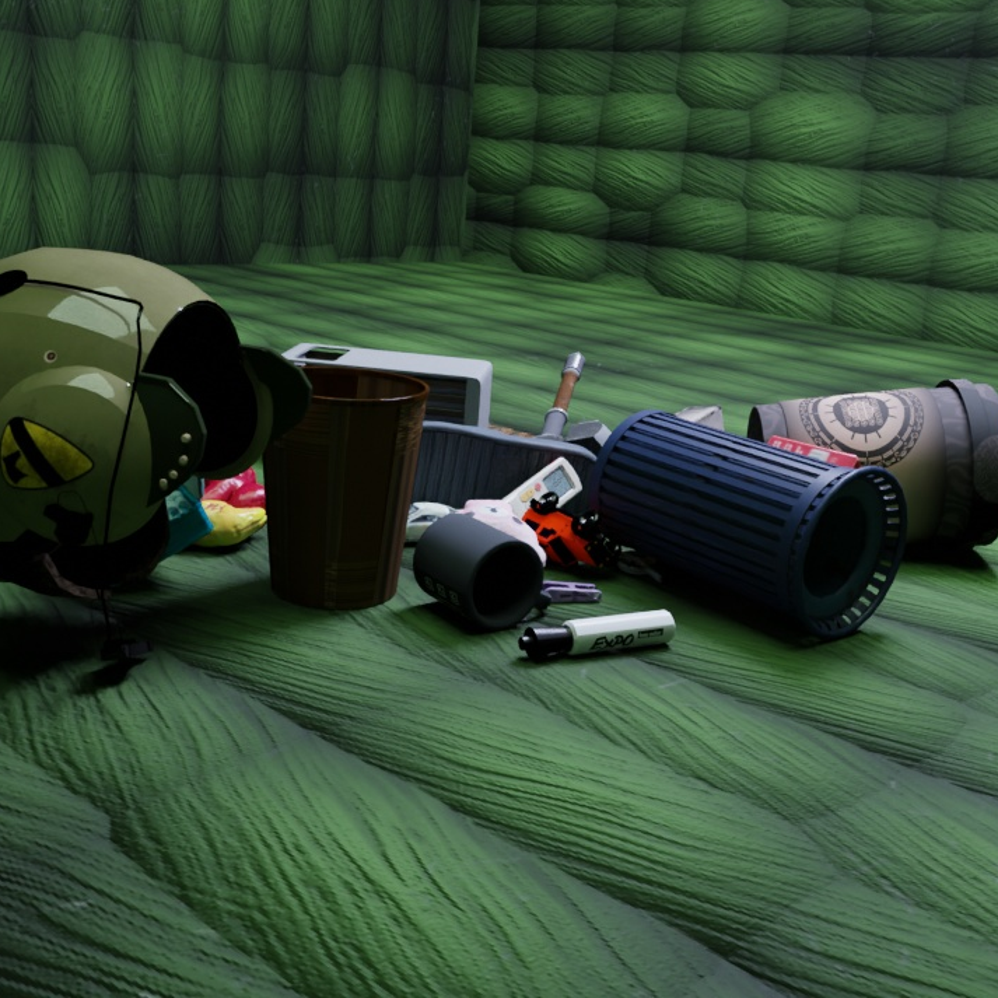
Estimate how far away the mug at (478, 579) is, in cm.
100.1
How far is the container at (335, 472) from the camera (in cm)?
100.8
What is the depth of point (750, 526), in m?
1.01
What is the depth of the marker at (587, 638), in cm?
94.5
